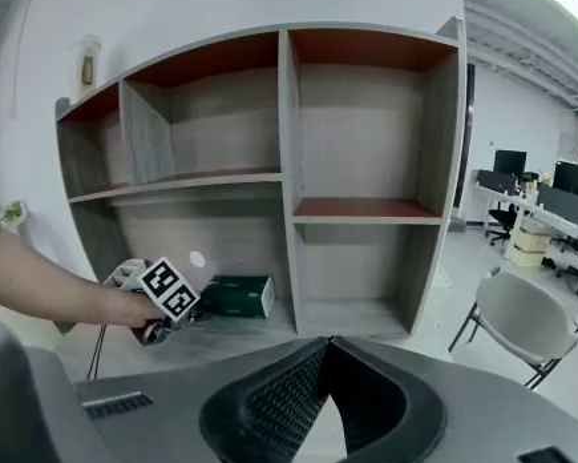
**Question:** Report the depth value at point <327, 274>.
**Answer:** 49.7 cm.

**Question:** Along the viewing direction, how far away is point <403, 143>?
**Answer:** 34.6 cm.

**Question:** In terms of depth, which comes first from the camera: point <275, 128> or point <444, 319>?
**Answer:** Point <275, 128>.

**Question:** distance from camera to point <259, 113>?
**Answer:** 38.8 cm.

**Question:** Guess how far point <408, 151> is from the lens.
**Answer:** 34.9 cm.

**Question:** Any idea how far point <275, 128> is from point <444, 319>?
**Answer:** 150.7 cm.

